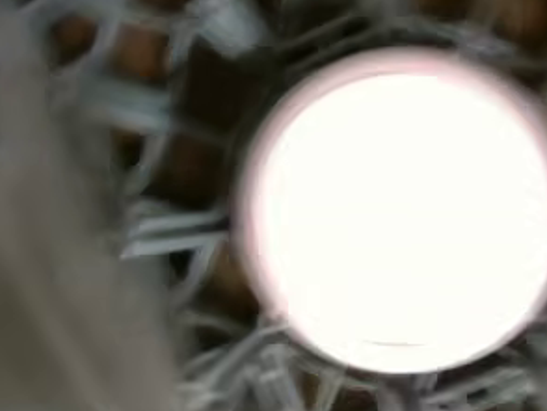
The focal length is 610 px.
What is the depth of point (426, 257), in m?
0.195
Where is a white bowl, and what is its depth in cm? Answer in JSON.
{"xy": [404, 207], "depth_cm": 19.3}
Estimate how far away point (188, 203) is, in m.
0.281
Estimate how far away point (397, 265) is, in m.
0.196
